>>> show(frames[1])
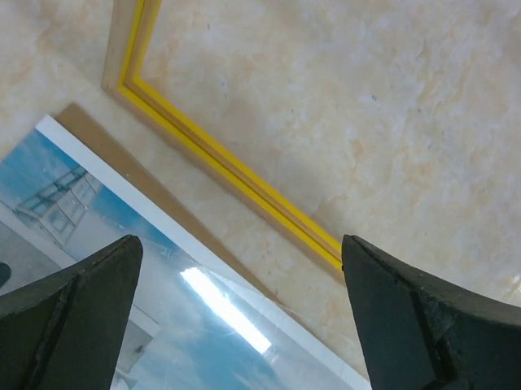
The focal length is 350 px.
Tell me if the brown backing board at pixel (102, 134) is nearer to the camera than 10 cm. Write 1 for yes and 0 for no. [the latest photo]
0
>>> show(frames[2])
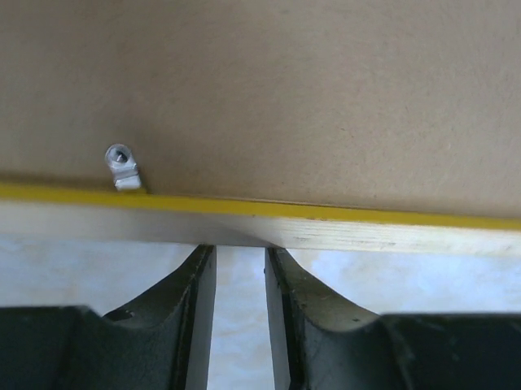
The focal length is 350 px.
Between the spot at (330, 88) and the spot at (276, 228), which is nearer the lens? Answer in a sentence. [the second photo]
The closer one is the spot at (330, 88).
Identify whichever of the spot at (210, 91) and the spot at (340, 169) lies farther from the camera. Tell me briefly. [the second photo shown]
The spot at (340, 169), by depth.
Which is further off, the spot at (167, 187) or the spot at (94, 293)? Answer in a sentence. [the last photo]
The spot at (94, 293) is further away.
